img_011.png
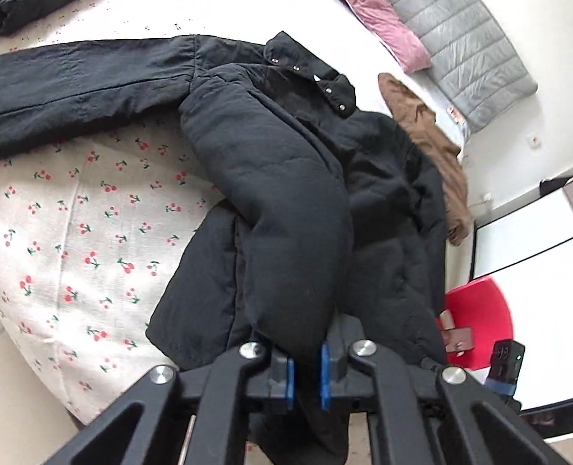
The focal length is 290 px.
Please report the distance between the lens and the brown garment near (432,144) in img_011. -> 30.7 inches.
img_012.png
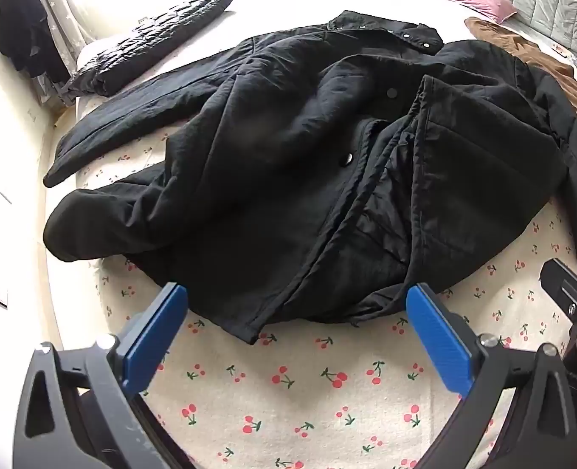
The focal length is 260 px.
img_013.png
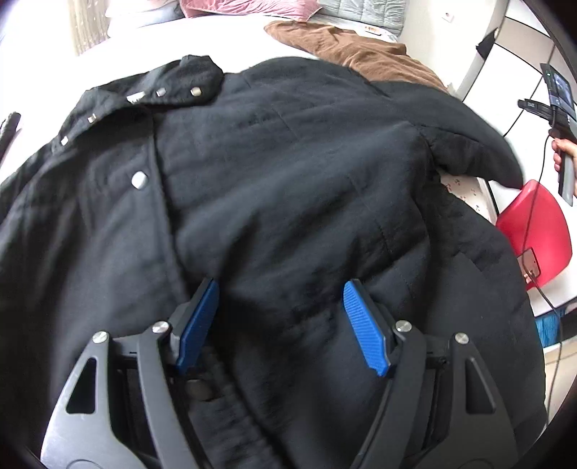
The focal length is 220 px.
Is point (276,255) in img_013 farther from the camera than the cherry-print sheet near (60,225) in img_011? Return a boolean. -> False
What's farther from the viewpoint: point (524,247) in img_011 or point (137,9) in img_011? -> Point (524,247) in img_011.
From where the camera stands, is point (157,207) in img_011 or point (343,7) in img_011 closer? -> Point (157,207) in img_011.
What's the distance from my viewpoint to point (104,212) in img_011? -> 9.9 inches.
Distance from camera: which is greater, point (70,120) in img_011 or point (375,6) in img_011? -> Point (375,6) in img_011.
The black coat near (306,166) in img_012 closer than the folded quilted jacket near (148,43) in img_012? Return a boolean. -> True
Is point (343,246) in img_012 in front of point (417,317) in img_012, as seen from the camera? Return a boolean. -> False
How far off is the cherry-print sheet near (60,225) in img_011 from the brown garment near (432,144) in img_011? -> 35.5 inches.
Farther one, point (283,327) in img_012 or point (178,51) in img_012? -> Point (178,51) in img_012.
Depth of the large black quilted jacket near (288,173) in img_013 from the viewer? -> 5.9 inches.
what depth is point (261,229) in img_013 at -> 5.2 inches.
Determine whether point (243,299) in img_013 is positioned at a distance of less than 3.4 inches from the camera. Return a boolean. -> False
